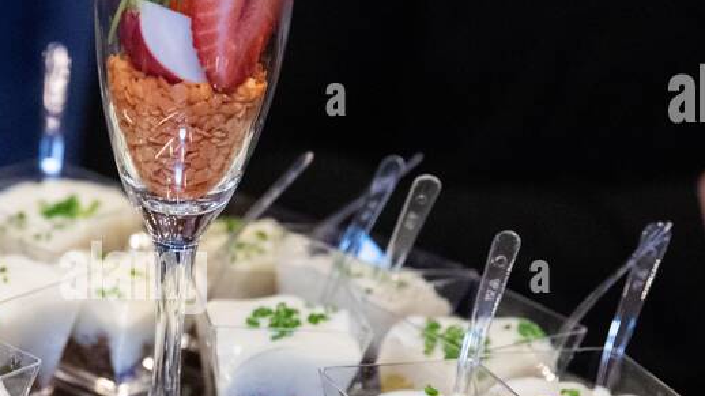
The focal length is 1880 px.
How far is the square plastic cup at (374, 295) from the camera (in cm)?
66.7
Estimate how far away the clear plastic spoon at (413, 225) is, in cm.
66.4
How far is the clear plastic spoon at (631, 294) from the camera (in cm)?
58.6
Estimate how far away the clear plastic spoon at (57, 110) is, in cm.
76.4
